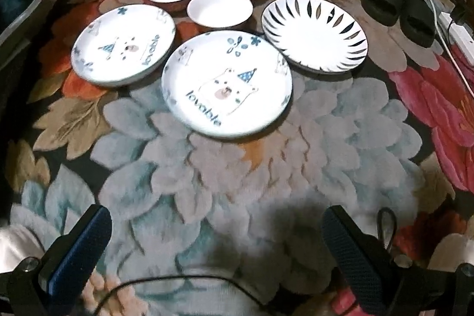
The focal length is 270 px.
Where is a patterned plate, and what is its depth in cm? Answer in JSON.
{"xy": [226, 84], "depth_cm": 39.6}
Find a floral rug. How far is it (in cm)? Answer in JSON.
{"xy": [387, 135], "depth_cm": 36.2}
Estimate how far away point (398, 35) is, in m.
0.467
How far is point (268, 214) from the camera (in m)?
0.317
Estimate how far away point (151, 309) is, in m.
0.265
